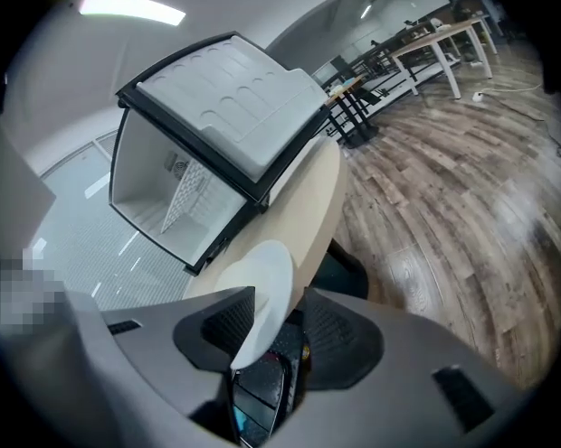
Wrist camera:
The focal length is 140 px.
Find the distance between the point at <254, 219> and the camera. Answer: 363 mm
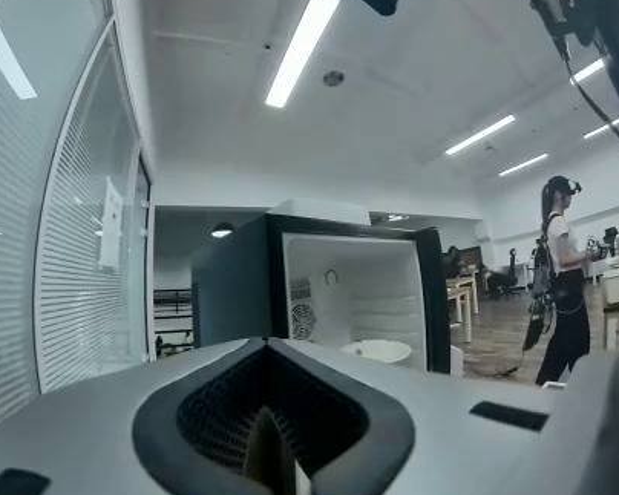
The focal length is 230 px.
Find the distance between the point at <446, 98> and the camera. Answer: 3049 mm
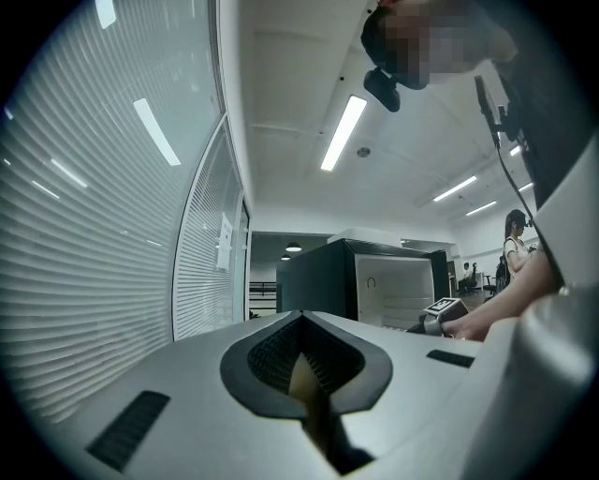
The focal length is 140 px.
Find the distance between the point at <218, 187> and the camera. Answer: 1037 mm
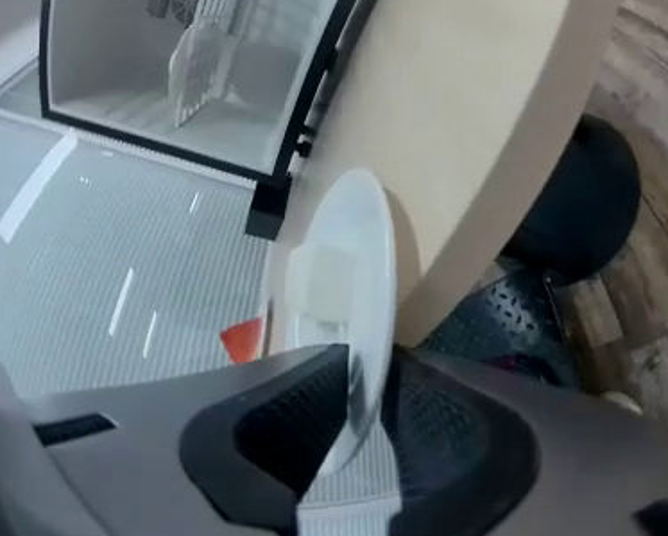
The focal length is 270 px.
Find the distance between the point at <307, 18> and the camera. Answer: 385 mm
